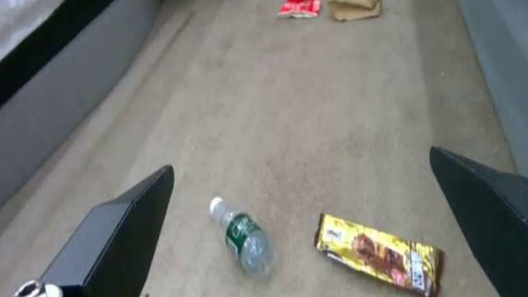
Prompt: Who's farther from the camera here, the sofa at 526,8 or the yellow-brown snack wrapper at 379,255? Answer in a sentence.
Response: Between the yellow-brown snack wrapper at 379,255 and the sofa at 526,8, the one that lies farther from the camera is the yellow-brown snack wrapper.

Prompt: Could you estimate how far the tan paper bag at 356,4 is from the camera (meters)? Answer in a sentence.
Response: Looking through the camera, the tan paper bag at 356,4 is about 1.084 m away.

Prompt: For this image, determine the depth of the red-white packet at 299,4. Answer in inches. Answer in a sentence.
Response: The z-distance from the camera to the red-white packet at 299,4 is 48.3 in.

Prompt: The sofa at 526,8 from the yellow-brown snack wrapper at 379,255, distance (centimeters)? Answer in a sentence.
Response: The sofa at 526,8 and the yellow-brown snack wrapper at 379,255 sit about 34.1 cm from each other.

